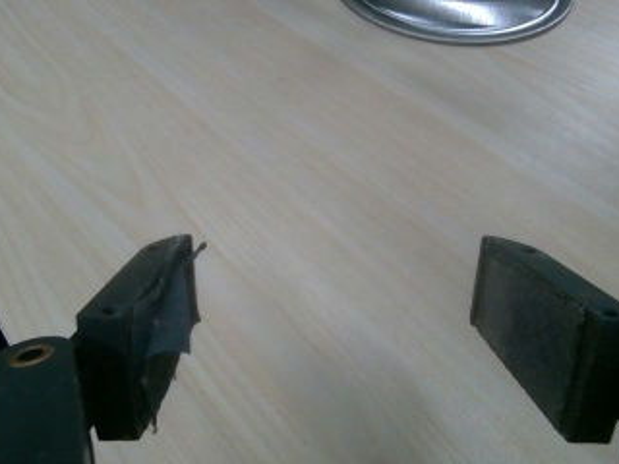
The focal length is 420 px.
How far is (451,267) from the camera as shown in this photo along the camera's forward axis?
0.155 metres

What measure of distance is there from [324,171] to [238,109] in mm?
56

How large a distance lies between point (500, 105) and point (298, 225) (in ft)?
0.390

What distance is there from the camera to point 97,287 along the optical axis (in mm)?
148

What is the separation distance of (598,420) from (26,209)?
19.2 centimetres

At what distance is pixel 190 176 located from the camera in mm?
177

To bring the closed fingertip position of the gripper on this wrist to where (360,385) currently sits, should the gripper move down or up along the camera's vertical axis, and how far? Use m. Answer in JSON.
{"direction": "down", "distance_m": 0.042}

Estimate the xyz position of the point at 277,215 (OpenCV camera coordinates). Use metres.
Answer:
(-0.013, -0.006, 0.166)

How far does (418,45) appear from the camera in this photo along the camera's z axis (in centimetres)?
23.0

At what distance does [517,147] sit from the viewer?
189 millimetres

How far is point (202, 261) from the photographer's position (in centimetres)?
15.5

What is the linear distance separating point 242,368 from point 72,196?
103mm

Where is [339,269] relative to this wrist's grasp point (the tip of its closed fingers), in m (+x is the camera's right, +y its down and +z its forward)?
(0.006, 0.007, 0.041)

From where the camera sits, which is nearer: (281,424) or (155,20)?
(281,424)

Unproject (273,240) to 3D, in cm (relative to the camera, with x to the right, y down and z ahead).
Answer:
(-1.4, 0.3, 16.0)

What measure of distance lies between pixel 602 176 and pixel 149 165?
0.193m

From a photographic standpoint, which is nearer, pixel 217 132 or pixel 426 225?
pixel 426 225

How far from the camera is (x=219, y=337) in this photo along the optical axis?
0.456 ft

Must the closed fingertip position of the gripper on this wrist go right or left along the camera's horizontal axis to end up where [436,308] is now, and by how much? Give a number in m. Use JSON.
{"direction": "right", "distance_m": 0.039}

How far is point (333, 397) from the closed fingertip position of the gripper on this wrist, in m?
0.048

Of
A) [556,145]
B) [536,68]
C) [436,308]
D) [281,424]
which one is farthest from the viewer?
[536,68]

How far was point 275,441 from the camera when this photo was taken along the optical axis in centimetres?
12.2

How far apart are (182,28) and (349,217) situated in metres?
0.159

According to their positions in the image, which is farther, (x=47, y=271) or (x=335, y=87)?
(x=335, y=87)

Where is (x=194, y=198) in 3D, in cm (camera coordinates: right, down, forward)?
(-4.7, -1.4, 17.0)

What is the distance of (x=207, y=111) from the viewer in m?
0.199

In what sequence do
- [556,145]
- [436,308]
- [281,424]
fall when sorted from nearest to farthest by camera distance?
[281,424] < [436,308] < [556,145]
